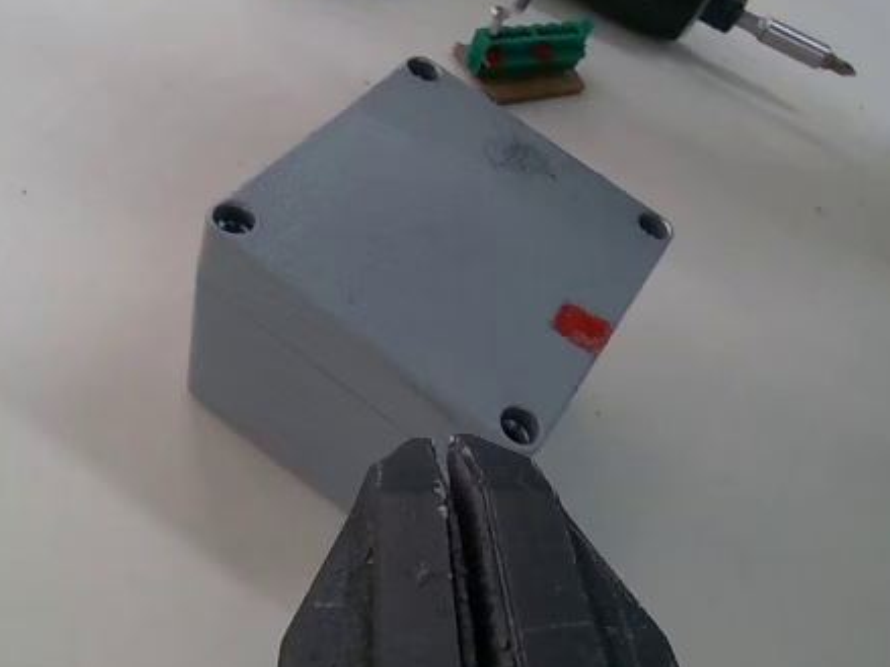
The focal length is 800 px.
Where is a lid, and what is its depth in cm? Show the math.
Pixel: (438, 201)
Edges: (289, 154), (591, 365)
Size in the image = √((591 - 289)² + (365 - 154)²) = 368 px
Real size ≈ 7.0 cm
Distance from the camera = focal length × real size / size in the image = 800 × 7.0 / 368 = 15.2 cm
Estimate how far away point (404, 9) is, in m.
0.283
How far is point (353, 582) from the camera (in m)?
0.070
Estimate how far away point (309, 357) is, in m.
0.149
